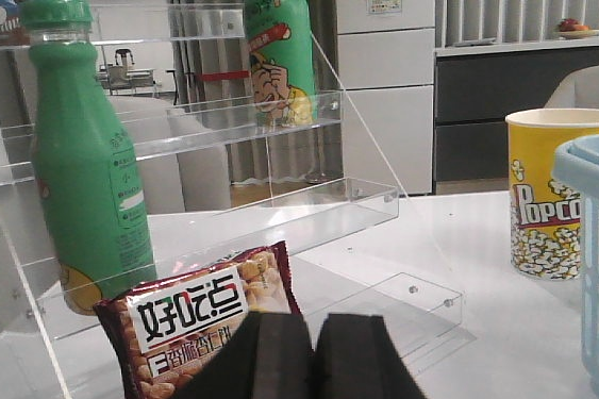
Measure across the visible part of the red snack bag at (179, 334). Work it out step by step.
Actual size: about 13.1 cm
Edge pixels: (117, 357), (291, 295)
Size in pixels = sqrt((291 - 117)^2 + (357 - 295)^2) = 185 px
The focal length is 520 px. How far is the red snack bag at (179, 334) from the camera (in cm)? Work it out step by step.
Distance from the camera = focal length * actual size / size in pixels = 520 * 13.1 / 185 = 36.8 cm
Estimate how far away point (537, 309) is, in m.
0.536
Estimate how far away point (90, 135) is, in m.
0.336
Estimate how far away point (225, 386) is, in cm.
8.6
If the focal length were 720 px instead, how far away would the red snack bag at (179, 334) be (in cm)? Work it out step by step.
Distance from the camera = focal length * actual size / size in pixels = 720 * 13.1 / 185 = 51.0 cm
